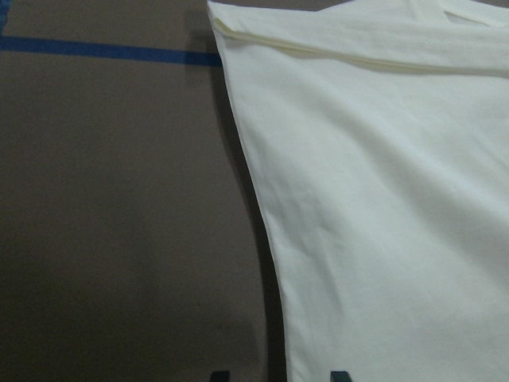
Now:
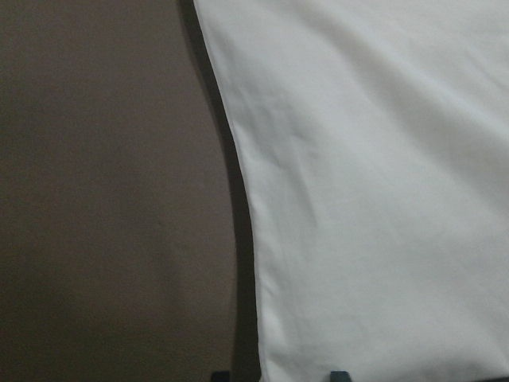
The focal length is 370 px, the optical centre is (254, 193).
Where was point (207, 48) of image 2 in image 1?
[242, 144]
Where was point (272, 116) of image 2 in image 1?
[300, 206]
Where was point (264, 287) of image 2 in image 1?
[295, 370]
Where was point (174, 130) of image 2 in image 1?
[213, 223]
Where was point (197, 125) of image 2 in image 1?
[233, 217]
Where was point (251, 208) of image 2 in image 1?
[283, 295]
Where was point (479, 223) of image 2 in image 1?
[489, 303]
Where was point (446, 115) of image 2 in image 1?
[456, 200]
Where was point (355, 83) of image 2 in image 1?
[373, 172]
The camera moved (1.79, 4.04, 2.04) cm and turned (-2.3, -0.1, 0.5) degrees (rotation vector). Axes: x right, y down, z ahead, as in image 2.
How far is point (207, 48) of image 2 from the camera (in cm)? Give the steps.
Match in image 1: (242, 144)
Lens distortion: small
Corrected for the turn = (242, 144) rotated by (2.3, 0.1, -0.5) degrees = (242, 129)
Disparity in y = 129 - 48 = 81 px
Pixels from centre = 129 - 193 = -64 px
Depth = (focal length × move down - pixels from centre × move ahead) / disparity = (370 × 4.04 - (-64) × 2.04) / 81 = (1494.8 - (-130.56)) / 81 = 1625.36 / 81 = 20.1 cm
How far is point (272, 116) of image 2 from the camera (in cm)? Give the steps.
Match in image 1: (300, 206)
Lens distortion: small
Corrected for the turn = (300, 206) rotated by (2.3, 0.1, -0.5) degrees = (301, 191)
Disparity in y = 191 - 116 = 75 px
Pixels from centre = 191 - 193 = -2 px
Depth = (focal length × move down - pixels from centre × move ahead) / disparity = (370 × 4.04 - (-2) × 2.04) / 75 = (1494.8 - (-4.08)) / 75 = 1498.88 / 75 = 20.0 cm
